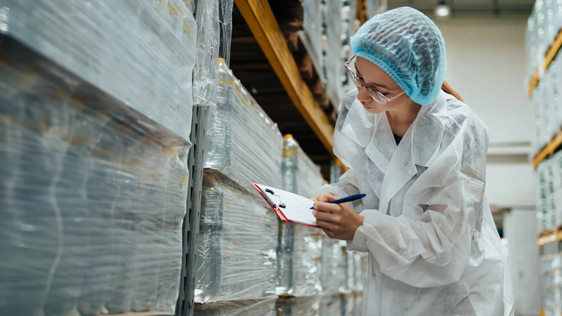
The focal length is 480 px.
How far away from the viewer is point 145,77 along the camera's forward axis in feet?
3.63

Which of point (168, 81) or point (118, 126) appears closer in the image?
point (118, 126)

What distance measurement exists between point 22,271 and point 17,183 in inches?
5.4

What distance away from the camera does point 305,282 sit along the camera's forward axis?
11.1 feet

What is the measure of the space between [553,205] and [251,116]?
632 cm

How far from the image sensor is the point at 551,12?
682 centimetres

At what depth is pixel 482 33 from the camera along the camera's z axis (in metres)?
12.2

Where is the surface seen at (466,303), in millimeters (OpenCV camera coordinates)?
(632, 495, 1646)

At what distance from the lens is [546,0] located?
7.21 metres

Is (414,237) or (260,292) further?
(260,292)

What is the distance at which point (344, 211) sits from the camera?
157cm

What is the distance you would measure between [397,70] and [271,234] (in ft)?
4.24

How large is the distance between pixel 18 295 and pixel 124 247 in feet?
1.05

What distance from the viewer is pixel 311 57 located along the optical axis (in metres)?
3.31

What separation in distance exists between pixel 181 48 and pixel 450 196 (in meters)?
0.96

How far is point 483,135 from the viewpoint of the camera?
5.57 ft

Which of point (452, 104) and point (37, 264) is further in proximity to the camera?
point (452, 104)

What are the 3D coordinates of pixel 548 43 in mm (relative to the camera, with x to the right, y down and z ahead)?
(3837, -1640, 6941)

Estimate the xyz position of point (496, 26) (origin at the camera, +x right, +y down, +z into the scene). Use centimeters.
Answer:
(541, -332, 1216)

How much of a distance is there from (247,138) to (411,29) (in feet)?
2.80

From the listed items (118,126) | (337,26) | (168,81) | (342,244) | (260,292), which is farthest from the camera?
(342,244)

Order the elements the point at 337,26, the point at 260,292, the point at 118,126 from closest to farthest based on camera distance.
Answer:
the point at 118,126 → the point at 260,292 → the point at 337,26

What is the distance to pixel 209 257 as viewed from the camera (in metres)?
1.79
